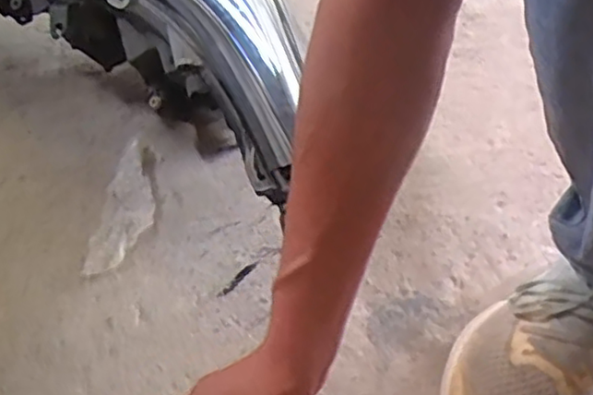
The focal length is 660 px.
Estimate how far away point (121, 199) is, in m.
0.71
